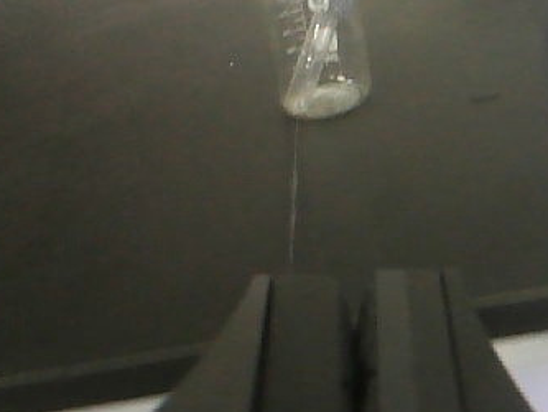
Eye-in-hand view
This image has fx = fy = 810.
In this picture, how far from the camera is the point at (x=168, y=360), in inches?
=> ~15.4 in
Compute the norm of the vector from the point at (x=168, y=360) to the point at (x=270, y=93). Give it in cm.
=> ~28.1 cm
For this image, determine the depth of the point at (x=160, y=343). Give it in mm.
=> ~402 mm
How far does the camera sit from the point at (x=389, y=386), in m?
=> ~0.090 m
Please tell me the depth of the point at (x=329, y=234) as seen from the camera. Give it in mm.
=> ~444 mm
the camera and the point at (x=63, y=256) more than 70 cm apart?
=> no
